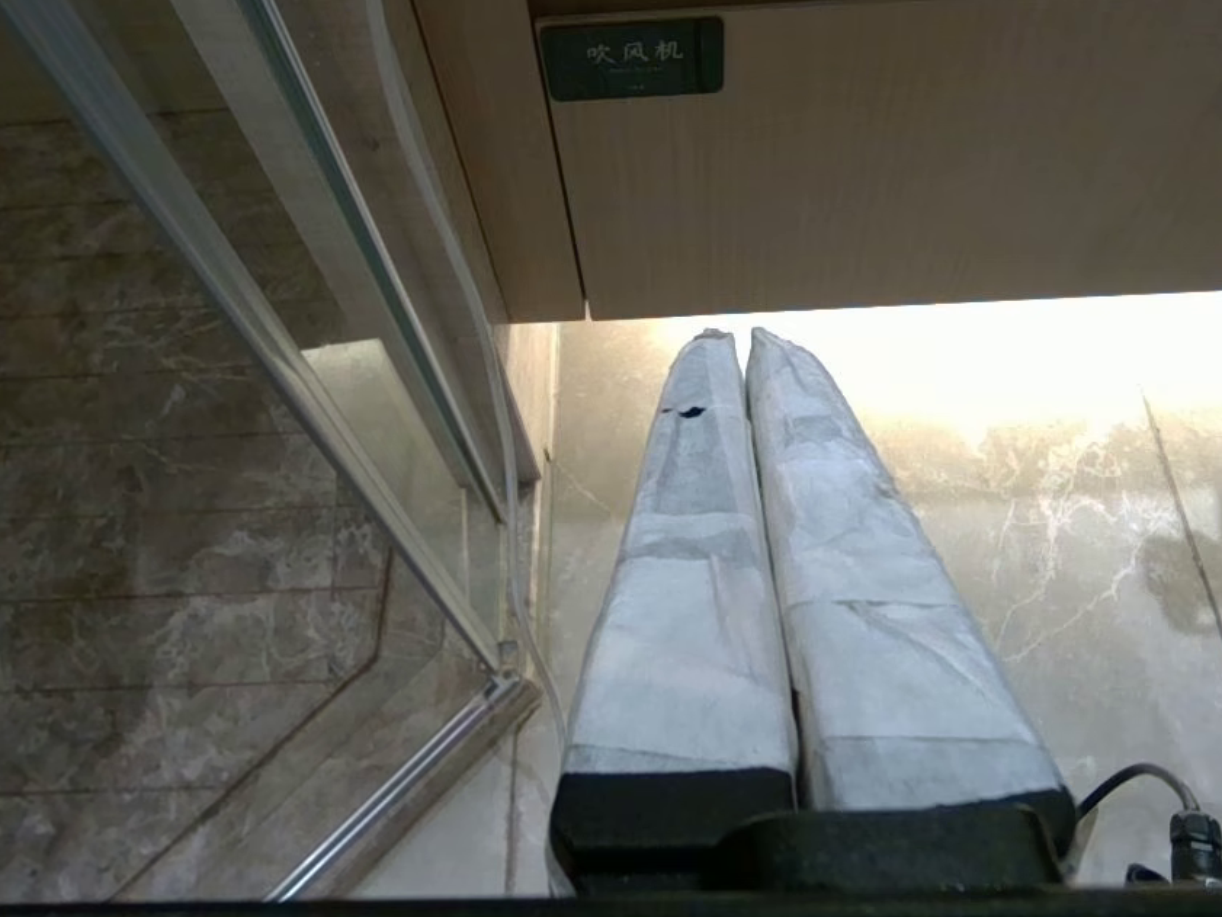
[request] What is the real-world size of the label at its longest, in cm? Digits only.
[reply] 9.0
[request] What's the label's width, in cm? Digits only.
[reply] 3.9
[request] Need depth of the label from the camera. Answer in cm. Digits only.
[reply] 46.1
